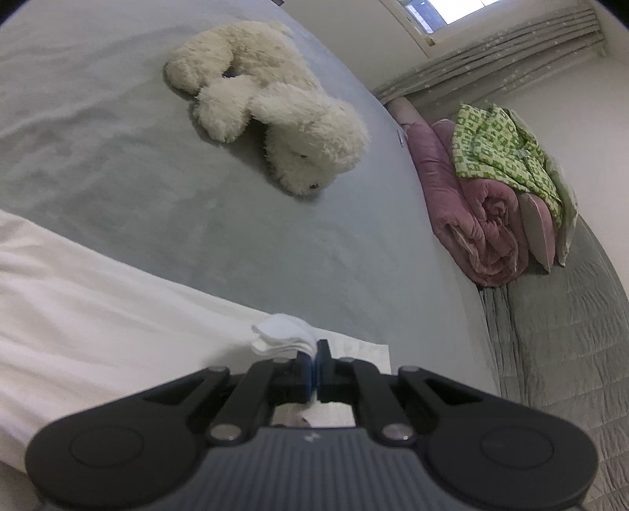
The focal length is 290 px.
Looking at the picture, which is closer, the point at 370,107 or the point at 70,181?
the point at 70,181

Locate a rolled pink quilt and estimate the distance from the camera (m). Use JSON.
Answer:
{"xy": [483, 220], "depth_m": 0.813}

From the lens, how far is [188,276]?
0.204m

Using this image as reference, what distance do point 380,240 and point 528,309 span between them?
0.843m

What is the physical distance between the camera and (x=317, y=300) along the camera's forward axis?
306 millimetres

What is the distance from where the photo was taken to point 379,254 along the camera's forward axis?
46.4 centimetres

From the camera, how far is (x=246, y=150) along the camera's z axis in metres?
0.306

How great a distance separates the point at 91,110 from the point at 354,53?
2.167 m

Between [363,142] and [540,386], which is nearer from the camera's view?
[363,142]

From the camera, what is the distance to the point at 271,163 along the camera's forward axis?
0.321 meters

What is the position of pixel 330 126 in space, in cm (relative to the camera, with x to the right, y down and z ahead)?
(2.0, -15.9, 28.4)

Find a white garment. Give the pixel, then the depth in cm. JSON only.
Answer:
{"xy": [281, 333], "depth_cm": 14.7}

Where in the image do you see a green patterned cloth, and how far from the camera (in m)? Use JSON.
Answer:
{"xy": [499, 149], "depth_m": 0.802}

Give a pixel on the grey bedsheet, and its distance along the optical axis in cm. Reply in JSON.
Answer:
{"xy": [117, 176], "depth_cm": 17.9}

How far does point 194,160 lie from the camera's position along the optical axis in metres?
0.245

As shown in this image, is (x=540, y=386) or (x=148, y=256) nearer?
(x=148, y=256)

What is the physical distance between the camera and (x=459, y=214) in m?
0.795

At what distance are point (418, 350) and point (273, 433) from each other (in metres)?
0.440

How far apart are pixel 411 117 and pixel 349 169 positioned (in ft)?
5.616

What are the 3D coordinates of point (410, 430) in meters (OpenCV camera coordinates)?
(0.024, 0.037, 0.060)

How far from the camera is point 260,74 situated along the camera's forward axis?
285 mm

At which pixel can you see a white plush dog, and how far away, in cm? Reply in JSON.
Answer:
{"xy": [274, 114], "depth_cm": 26.0}
